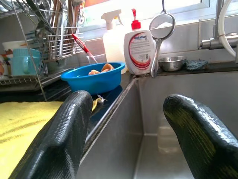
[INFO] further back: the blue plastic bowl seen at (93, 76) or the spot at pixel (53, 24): spot at pixel (53, 24)
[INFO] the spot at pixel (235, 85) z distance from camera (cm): 40
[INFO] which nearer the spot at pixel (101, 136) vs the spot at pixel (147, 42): spot at pixel (101, 136)
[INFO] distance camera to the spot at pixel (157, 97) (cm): 48
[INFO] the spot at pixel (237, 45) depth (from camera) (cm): 37
